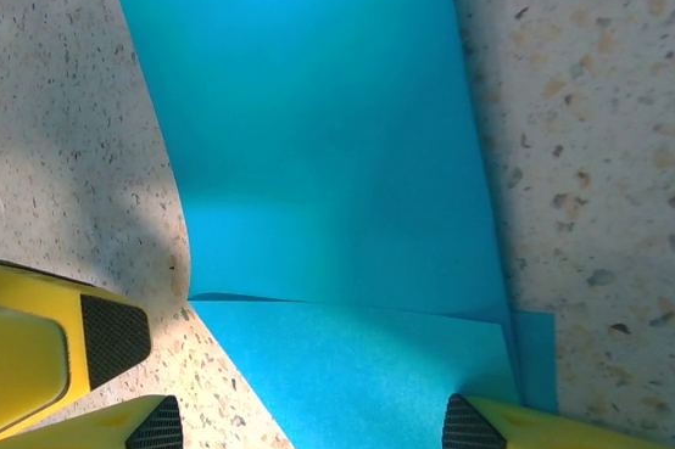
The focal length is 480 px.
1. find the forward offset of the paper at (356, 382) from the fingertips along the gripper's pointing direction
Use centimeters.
1.6 cm
